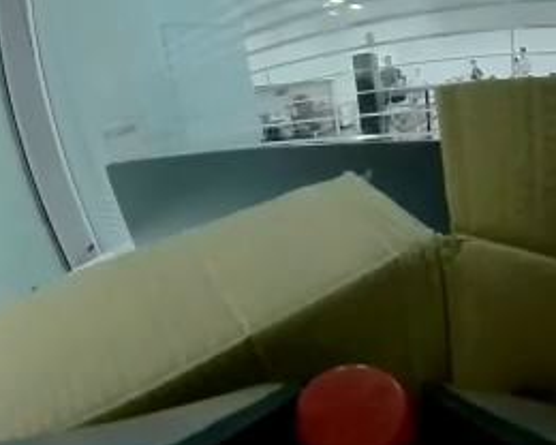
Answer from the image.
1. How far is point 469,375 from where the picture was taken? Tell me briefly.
Roughly 191 millimetres from the viewpoint.
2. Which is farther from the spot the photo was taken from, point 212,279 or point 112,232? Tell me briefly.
point 112,232
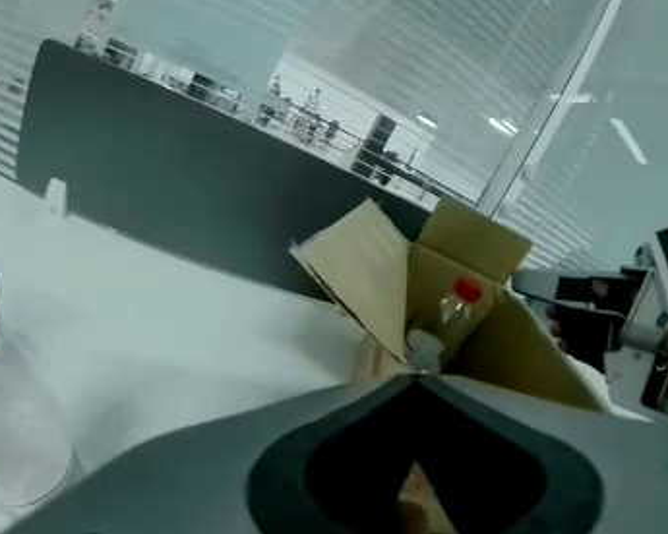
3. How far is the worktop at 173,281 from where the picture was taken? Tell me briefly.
Roughly 453 millimetres from the viewpoint.
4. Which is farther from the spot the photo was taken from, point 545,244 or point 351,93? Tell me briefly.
point 545,244
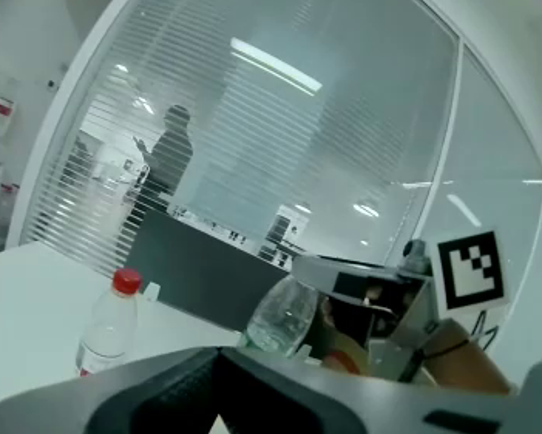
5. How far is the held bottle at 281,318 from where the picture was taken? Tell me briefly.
Roughly 234 millimetres from the viewpoint.
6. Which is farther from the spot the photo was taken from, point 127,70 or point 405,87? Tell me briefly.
point 405,87
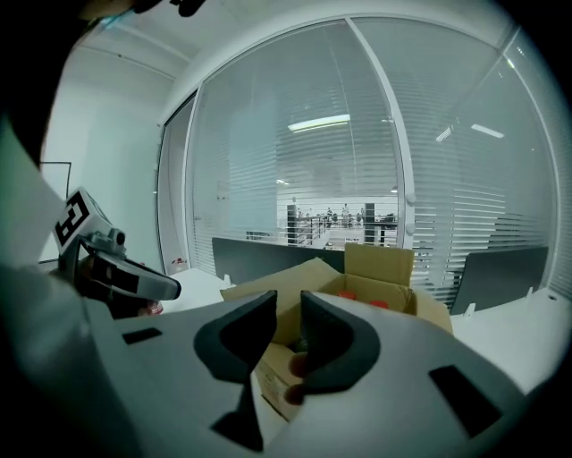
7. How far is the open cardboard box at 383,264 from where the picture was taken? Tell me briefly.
Roughly 270 millimetres from the viewpoint.
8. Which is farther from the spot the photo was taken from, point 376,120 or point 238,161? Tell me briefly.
point 238,161
